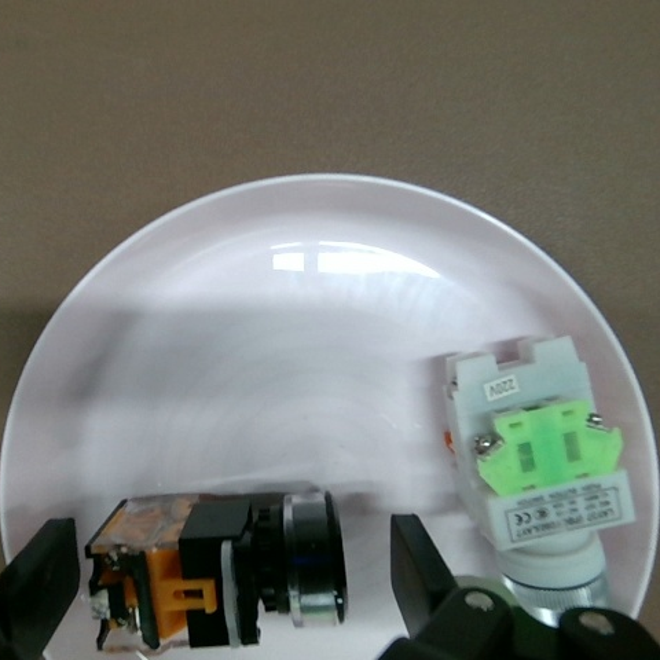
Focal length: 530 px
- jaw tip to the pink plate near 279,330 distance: 2.4 in
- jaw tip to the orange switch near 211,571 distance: 1.2 in
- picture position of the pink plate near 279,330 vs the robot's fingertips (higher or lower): higher
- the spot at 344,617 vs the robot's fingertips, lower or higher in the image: lower
